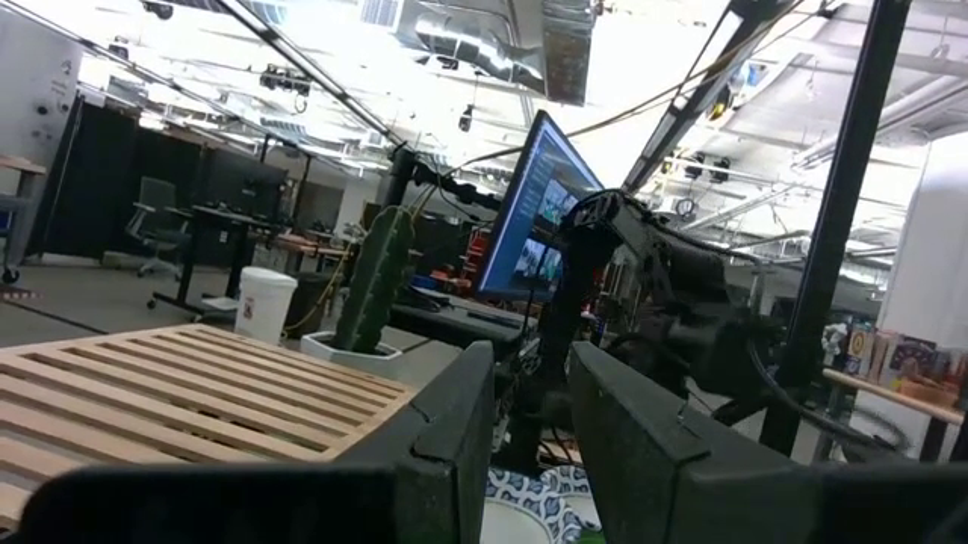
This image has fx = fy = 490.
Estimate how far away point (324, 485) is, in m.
0.04
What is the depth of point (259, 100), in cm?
516.7
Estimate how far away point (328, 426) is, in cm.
33.8
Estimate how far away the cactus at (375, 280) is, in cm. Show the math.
Real size ≈ 7.0 cm
Opposite edges: (352, 273), (399, 287)
Size in pixels = sqrt((399 - 352)^2 + (287 - 273)^2) = 49 px
Distance from the camera = focal length * real size / size in pixels = 490 * 7.0 / 49 = 70.0 cm
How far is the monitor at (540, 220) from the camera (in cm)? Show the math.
Real size ≈ 42.2 cm
Opposite edges: (511, 297), (570, 145)
Size in pixels = sqrt((570 - 511)^2 + (297 - 145)^2) = 163 px
Distance from the camera = focal length * real size / size in pixels = 490 * 42.2 / 163 = 126.9 cm
